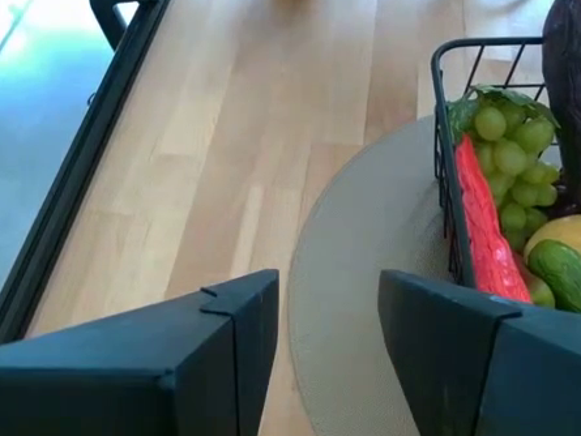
Check whether the spot at pixel (x=436, y=226) lies at a greater depth than the spot at pixel (x=97, y=150). Write 1 for yes and 0 for no. 0
What's the depth to the spot at pixel (x=171, y=119)? Roughly is fine. Don't use digits. four hundred twenty-five millimetres
From this vantage point, how far off is the spot at pixel (x=524, y=176)? Roughly is fine. Don't use digits. two hundred ninety-three millimetres
between the spot at pixel (x=533, y=51) and the spot at pixel (x=492, y=347) which is further from camera the spot at pixel (x=533, y=51)
I'd like to know the distance between the spot at pixel (x=22, y=11) and the spot at pixel (x=436, y=226). Roughly is fine. Don't use digits. two thousand two hundred sixty-nine millimetres
Where along the depth axis is the spot at pixel (x=22, y=11), counting from the camera? Roughly is fine. Don't use digits. one thousand nine hundred eleven millimetres
